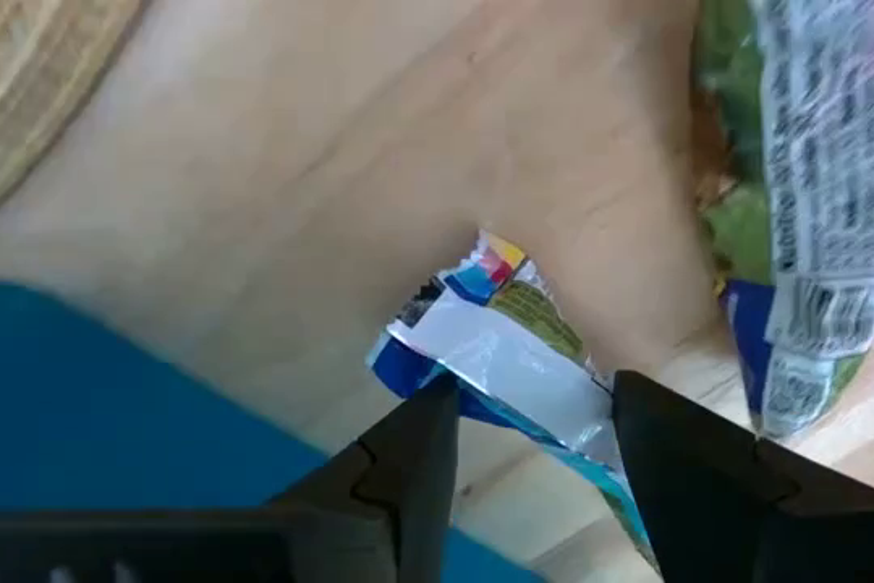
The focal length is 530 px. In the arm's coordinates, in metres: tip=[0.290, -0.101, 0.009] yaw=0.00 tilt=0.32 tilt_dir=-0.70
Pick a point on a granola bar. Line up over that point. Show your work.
Granola bar: pixel (496, 342)
Where the gripper would land: (531, 388)
Error right in the picture ≈ -0.007 m
Error up in the picture ≈ 0.013 m
Picture right, in the arm's axes = (cos(yaw), sin(yaw)) = (cos(0.00), sin(0.00)) = (1.000, 0.000)
Picture up, in the arm's axes = (-sin(yaw), cos(yaw)) = (0.000, 1.000)
Move = error right * picture right + error up * picture up = -0.007 * (1.000, 0.000) + 0.013 * (0.000, 1.000) = (-0.007, 0.013) m
New position = tip + move = (0.290, -0.101) + (-0.007, 0.013) = (0.283, -0.088) m
Distance to move = sqrt((-0.007)^2 + 0.013^2) = 0.015 m
Lined up before moving (within 0.02 m)? 0.015 < 0.02, so yes
